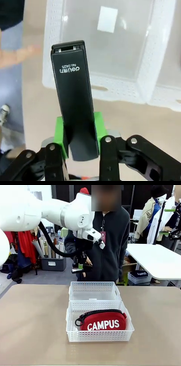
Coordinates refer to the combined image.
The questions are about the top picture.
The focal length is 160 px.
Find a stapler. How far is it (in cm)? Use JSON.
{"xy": [76, 103], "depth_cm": 13.1}
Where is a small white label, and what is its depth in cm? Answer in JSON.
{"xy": [107, 19], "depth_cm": 31.4}
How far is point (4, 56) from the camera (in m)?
0.210
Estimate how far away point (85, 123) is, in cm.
13.6
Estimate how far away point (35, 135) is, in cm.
49.5
